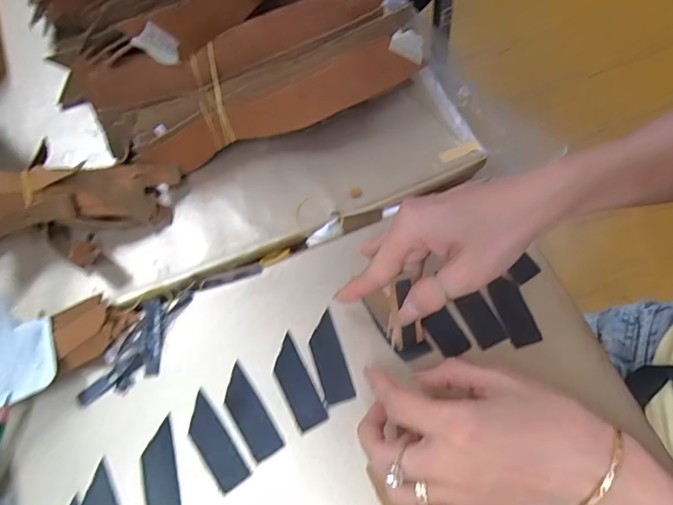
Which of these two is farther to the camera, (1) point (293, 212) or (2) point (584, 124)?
(2) point (584, 124)

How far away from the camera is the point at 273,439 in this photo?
0.985 feet

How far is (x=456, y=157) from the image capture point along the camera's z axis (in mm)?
384

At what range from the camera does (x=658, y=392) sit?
35.0cm

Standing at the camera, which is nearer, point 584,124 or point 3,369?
point 3,369

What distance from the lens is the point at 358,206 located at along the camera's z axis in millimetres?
368

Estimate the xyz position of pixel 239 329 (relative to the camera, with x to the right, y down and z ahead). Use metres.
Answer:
(-0.071, 0.056, 0.328)

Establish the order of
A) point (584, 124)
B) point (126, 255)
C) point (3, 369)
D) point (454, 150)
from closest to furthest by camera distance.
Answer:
1. point (3, 369)
2. point (126, 255)
3. point (454, 150)
4. point (584, 124)

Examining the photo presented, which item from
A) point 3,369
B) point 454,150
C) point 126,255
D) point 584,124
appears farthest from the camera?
point 584,124

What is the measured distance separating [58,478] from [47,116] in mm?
303

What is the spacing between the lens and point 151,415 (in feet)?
0.995

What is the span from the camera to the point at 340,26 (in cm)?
37.1

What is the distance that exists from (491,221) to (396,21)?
7.97 inches

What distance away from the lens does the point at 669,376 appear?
34.4 cm

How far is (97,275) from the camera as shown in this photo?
1.125 feet

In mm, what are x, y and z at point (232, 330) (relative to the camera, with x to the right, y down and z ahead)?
(-76, 57, 327)

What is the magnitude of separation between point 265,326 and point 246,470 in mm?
96

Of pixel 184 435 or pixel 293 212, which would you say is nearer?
pixel 184 435

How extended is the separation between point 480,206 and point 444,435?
0.128 metres

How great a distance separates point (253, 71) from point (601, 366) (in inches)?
13.30

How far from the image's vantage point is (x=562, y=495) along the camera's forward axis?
8.94 inches

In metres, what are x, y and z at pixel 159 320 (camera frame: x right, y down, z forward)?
(-0.129, 0.050, 0.329)

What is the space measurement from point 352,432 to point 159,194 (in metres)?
0.241
